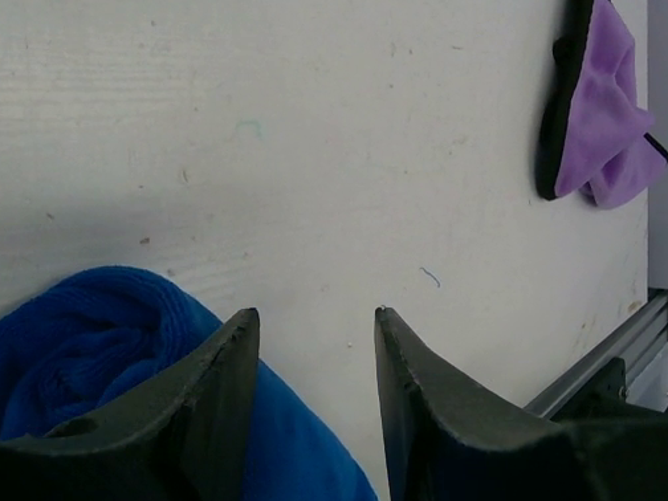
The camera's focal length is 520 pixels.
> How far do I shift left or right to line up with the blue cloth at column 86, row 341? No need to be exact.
7 centimetres left
